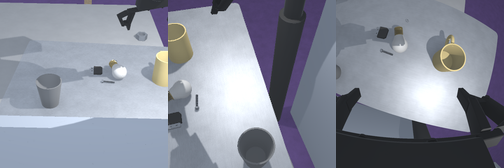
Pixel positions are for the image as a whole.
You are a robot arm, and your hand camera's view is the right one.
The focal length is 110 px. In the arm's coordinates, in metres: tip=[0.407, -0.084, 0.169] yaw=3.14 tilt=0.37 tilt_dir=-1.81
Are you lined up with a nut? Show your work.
Nut: at (407, 19)
Going straight down, the gripper lands at: (407, 80)
Offset right in the image: about 0.001 m
Offset up in the image: about 0.199 m
Image right, in the arm's axes = (cos(yaw), sin(yaw)) = (cos(3.14), sin(3.14)) = (-1.000, 0.002)
Image up, in the arm's axes = (-sin(yaw), cos(yaw)) = (-0.002, -1.000)
Move = offset right * image right + offset up * image up = 0.001 * (-1.000, 0.002) + 0.199 * (-0.002, -1.000) = (-0.001, -0.199) m
Target = tip + move = (0.407, -0.084) + (-0.001, -0.199) = (0.406, -0.283) m
Length of the move = sqrt((-0.001)^2 + (-0.199)^2) = 0.199 m
Lined up (within 0.02 m)? 0.199 >= 0.02, so no
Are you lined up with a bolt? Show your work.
Bolt: at (385, 52)
Going straight down, the gripper lands at: (407, 80)
Offset right in the image: about -0.064 m
Offset up in the image: about 0.087 m
Image right, in the arm's axes = (cos(yaw), sin(yaw)) = (cos(3.14), sin(3.14)) = (-1.000, 0.002)
Image up, in the arm's axes = (-sin(yaw), cos(yaw)) = (-0.002, -1.000)
Move = offset right * image right + offset up * image up = -0.064 * (-1.000, 0.002) + 0.087 * (-0.002, -1.000) = (0.064, -0.087) m
Target = tip + move = (0.407, -0.084) + (0.064, -0.087) = (0.471, -0.171) m
Length of the move = sqrt(0.064^2 + (-0.087)^2) = 0.108 m
Lined up (within 0.02 m)? 0.108 >= 0.02, so no
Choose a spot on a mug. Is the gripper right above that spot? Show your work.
Mug: at (449, 57)
Going straight down, the gripper lands at: (407, 80)
Offset right in the image: about 0.137 m
Offset up in the image: about 0.074 m
Image right, in the arm's axes = (cos(yaw), sin(yaw)) = (cos(3.14), sin(3.14)) = (-1.000, 0.002)
Image up, in the arm's axes = (-sin(yaw), cos(yaw)) = (-0.002, -1.000)
Move = offset right * image right + offset up * image up = 0.137 * (-1.000, 0.002) + 0.074 * (-0.002, -1.000) = (-0.137, -0.074) m
Target = tip + move = (0.407, -0.084) + (-0.137, -0.074) = (0.270, -0.158) m
Length of the move = sqrt((-0.137)^2 + (-0.074)^2) = 0.156 m
Lined up (within 0.02 m)? 0.156 >= 0.02, so no
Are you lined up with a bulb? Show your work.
Bulb: at (399, 40)
Going straight down, the gripper lands at: (407, 80)
Offset right in the image: about -0.019 m
Offset up in the image: about 0.110 m
Image right, in the arm's axes = (cos(yaw), sin(yaw)) = (cos(3.14), sin(3.14)) = (-1.000, 0.002)
Image up, in the arm's axes = (-sin(yaw), cos(yaw)) = (-0.002, -1.000)
Move = offset right * image right + offset up * image up = -0.019 * (-1.000, 0.002) + 0.110 * (-0.002, -1.000) = (0.019, -0.110) m
Target = tip + move = (0.407, -0.084) + (0.019, -0.110) = (0.426, -0.194) m
Length of the move = sqrt(0.019^2 + (-0.110)^2) = 0.112 m
Lined up (within 0.02 m)? 0.112 >= 0.02, so no
